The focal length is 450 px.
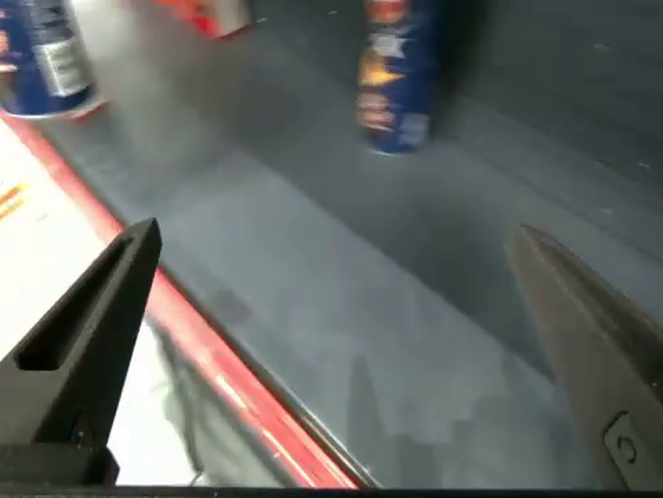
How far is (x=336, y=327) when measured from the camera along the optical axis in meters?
0.366

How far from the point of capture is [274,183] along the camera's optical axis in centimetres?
44.0

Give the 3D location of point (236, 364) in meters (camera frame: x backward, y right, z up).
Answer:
(-0.350, -0.074, -0.090)

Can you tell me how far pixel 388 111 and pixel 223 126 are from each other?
7.23 inches

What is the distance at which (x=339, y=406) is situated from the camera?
333 mm

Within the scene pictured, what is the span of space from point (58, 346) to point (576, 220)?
0.430m

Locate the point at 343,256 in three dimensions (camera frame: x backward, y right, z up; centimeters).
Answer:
(-40.0, 0.9, -0.7)

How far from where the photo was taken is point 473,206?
431 mm

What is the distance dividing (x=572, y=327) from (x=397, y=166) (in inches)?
14.61

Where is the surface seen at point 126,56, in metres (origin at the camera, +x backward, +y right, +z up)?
(-0.546, -0.255, 0.239)

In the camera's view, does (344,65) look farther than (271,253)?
Yes

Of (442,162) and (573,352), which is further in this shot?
(442,162)

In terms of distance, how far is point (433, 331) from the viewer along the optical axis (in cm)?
36.7

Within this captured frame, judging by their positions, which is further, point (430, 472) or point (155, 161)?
point (155, 161)

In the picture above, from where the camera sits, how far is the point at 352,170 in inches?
17.80

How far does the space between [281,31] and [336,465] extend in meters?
0.469

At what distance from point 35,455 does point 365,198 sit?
389 mm

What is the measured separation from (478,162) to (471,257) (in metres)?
0.109

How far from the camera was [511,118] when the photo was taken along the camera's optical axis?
1.328 ft

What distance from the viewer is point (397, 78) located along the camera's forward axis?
1.219 ft

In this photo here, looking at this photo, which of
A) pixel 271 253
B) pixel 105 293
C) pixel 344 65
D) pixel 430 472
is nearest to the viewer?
pixel 105 293

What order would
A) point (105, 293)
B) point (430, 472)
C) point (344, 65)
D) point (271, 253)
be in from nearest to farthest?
point (105, 293), point (430, 472), point (271, 253), point (344, 65)

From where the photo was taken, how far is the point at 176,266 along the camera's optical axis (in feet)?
1.274
